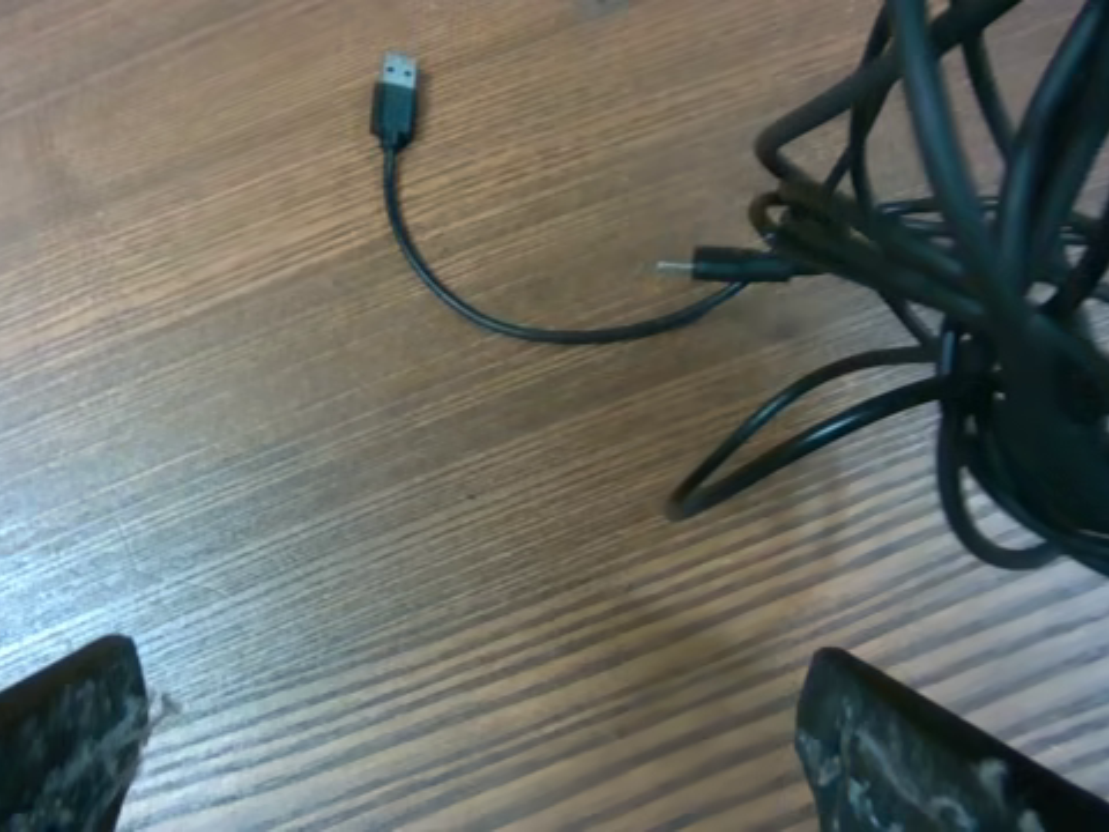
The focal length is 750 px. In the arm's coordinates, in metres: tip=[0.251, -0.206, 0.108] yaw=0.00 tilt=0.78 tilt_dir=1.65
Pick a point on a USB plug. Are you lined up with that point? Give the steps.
USB plug: at (396, 91)
Where the gripper would land if lowered vertically: (511, 672)
Error right in the picture ≈ -0.037 m
Error up in the picture ≈ 0.185 m
Picture right, in the arm's axes = (cos(yaw), sin(yaw)) = (cos(0.00), sin(0.00)) = (1.000, 0.000)
Picture up, in the arm's axes = (-sin(yaw), cos(yaw)) = (0.000, 1.000)
Move = error right * picture right + error up * picture up = -0.037 * (1.000, 0.000) + 0.185 * (0.000, 1.000) = (-0.037, 0.185) m
Target = tip + move = (0.251, -0.206) + (-0.037, 0.185) = (0.214, -0.021) m
Length of the move = sqrt((-0.037)^2 + 0.185^2) = 0.189 m
Lined up (within 0.02 m)? 0.189 >= 0.02, so no
